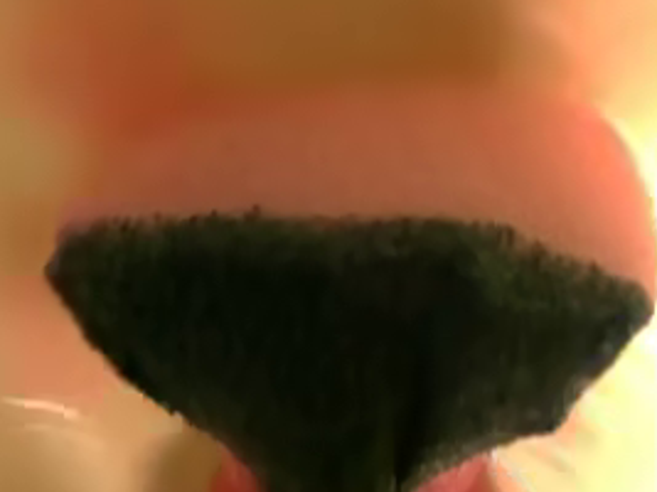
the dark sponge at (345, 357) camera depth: 69 millimetres
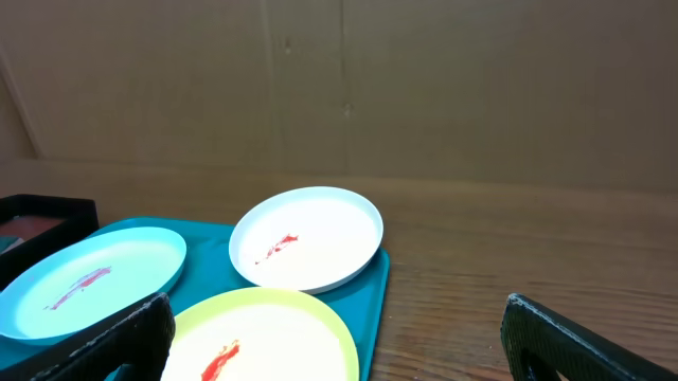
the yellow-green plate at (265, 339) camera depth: 308 millimetres
